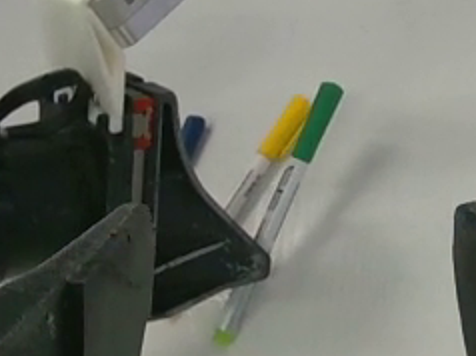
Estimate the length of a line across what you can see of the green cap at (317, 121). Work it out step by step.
True span: about 4.7 cm
Edges: (301, 158), (333, 85)
Span in pixels = sqrt((333 - 301)^2 + (158 - 85)^2) = 80 px
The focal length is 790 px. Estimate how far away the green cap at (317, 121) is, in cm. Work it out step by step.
Depth = focal length * true span / span in pixels = 790 * 4.7 / 80 = 46.4 cm
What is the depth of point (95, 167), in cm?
29.0
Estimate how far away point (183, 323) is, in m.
0.408
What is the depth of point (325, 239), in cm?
40.4
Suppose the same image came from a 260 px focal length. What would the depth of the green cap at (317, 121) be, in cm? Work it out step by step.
Depth = focal length * true span / span in pixels = 260 * 4.7 / 80 = 15.3 cm
